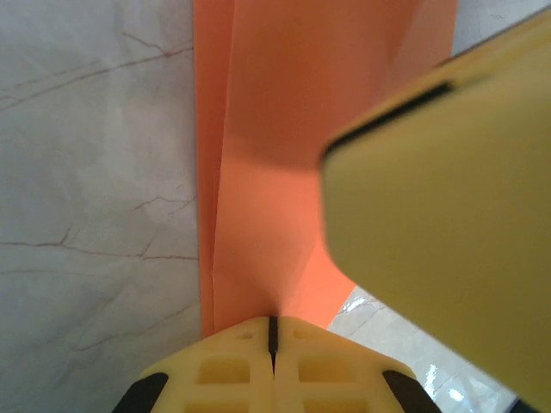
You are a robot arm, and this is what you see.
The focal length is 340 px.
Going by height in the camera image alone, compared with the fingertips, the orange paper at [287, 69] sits higher.
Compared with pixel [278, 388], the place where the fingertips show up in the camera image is higher.
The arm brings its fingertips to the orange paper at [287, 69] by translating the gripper 0.1 inches right, 2.6 inches up and 0.7 inches forward.
